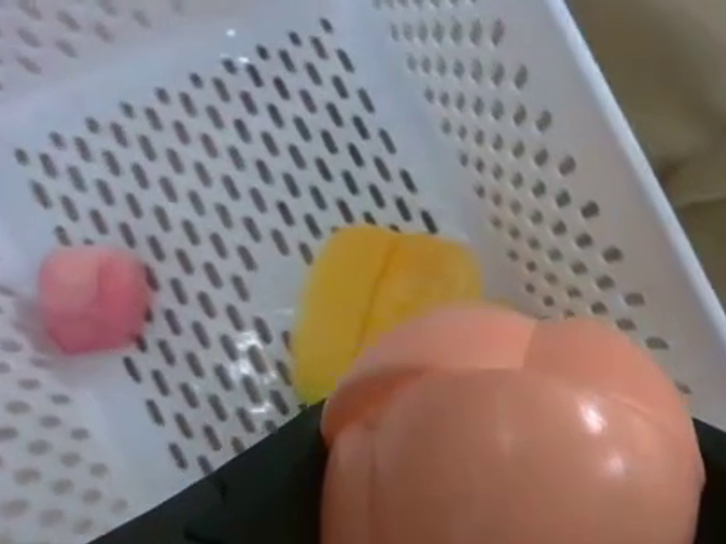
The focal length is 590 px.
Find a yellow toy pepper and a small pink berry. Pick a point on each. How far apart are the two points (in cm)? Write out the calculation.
Yellow toy pepper: pixel (376, 302), depth: about 15.0 cm
Small pink berry: pixel (91, 297), depth: about 15.9 cm
Difference across the image: about 7.9 cm
Depth difference = 15.9 - 15.0 = 0.9 cm
Distance = sqrt(difference across the image^2 + depth difference^2) = sqrt(7.9^2 + 0.9^2) = 8.0 cm
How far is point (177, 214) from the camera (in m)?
0.177
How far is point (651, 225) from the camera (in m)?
0.118
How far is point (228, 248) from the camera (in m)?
0.179
